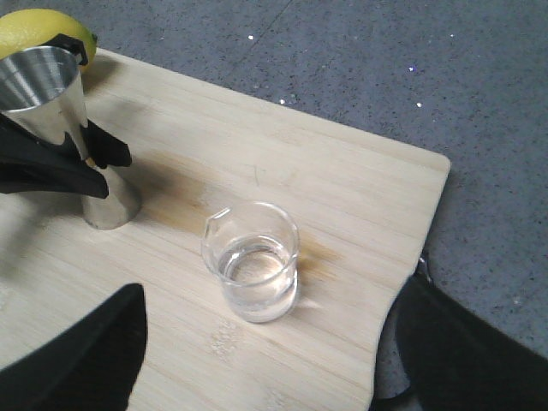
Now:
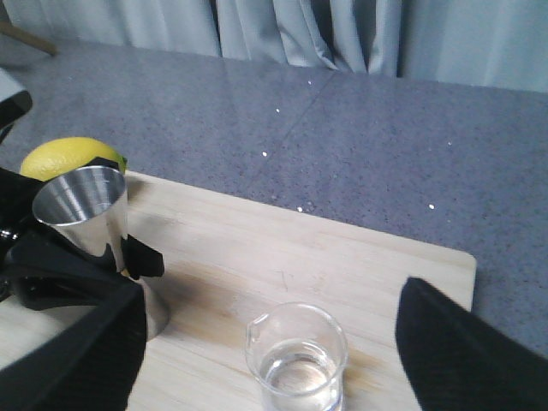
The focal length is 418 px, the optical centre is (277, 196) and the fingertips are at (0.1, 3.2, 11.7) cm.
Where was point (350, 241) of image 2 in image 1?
[328, 139]
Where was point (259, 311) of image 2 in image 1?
[229, 203]
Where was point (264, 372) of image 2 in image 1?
[223, 263]
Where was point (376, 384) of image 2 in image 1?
[331, 274]
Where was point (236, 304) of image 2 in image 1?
[207, 195]
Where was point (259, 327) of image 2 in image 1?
[218, 222]
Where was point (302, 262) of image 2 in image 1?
[276, 157]
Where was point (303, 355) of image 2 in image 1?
[263, 246]
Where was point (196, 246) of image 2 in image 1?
[170, 135]
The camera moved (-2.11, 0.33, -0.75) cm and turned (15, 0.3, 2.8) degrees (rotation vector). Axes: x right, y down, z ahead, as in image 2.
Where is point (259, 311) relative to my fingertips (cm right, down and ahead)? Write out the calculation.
In image 1: (229, 203)
Lens distortion: small
With the camera's turn undone = (229, 203) rotated by (-15, -0.3, -2.8) degrees = (228, 318)
Disparity in x = 228 - 259 = -31 px
Pixels from centre = 228 - 277 = -49 px
Depth = (focal length * move right - pixels from centre * move ahead) / disparity = (418 * (-2.11) - (-49) * (-0.75)) / (-31) = (-881.98 - 36.75) / (-31) = -918.73 / (-31) = 29.6 cm
Right of the camera = (x - centre x) * depth / focal length = (259 - 277) * 29.6 / 418 = -1.3 cm
Down from the camera = (y - centre y) * depth / focal length = (311 - 196) * 29.6 / 418 = 8.1 cm
From the fingertips = (right, down, depth) - fingertips = (-1.3, 8.1, 29.6) - (0.1, 3.2, 11.7) = (-1.4, 4.9, 17.9) cm
Is that point where the fingertips would close? no
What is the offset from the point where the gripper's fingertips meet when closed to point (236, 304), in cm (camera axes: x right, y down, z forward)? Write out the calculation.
In image 1: (207, 195)
Lens distortion: small
With the camera's turn undone = (207, 195) rotated by (-15, -0.3, -2.8) degrees = (205, 311)
Disparity in x = 205 - 236 = -31 px
Pixels from centre = 205 - 277 = -72 px
Depth = (focal length * move right - pixels from centre * move ahead) / disparity = (418 * (-2.11) - (-72) * (-0.75)) / (-31) = (-881.98 - 54) / (-31) = -935.98 / (-31) = 30.2 cm
Right of the camera = (x - centre x) * depth / focal length = (236 - 277) * 30.2 / 418 = -3.0 cm
Down from the camera = (y - centre y) * depth / focal length = (304 - 196) * 30.2 / 418 = 7.8 cm
From the fingertips = (right, down, depth) - fingertips = (-3.0, 7.8, 30.2) - (0.1, 3.2, 11.7) = (-3.1, 4.6, 18.5) cm
Is that point where the fingertips would close? no
